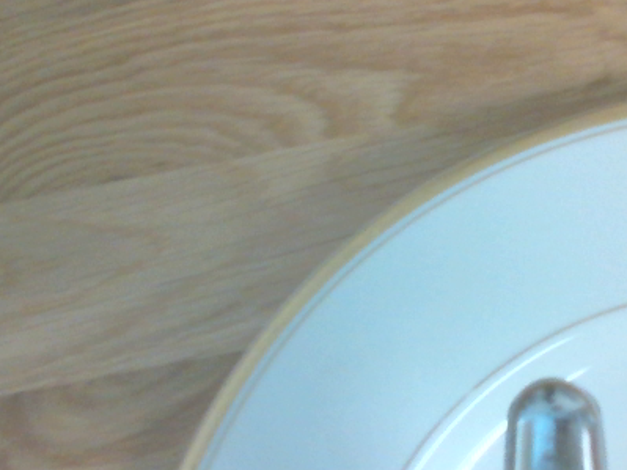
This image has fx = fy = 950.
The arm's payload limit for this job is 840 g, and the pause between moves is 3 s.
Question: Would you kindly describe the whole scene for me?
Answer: A pale, round plate with a yellowish-gold rim fills the lower right of the view, and it is only partly in frame. It rests on a wooden surface with visible grain. A shiny, silvery object with a rounded top shows at the bottom edge, in front of the plate.

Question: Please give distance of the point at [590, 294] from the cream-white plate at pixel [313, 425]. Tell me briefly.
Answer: Roughly 72 millimetres.

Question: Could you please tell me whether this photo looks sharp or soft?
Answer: The photo looks rather soft and slightly blurry.

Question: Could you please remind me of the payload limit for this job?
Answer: The payload limit for this job is 840 g.

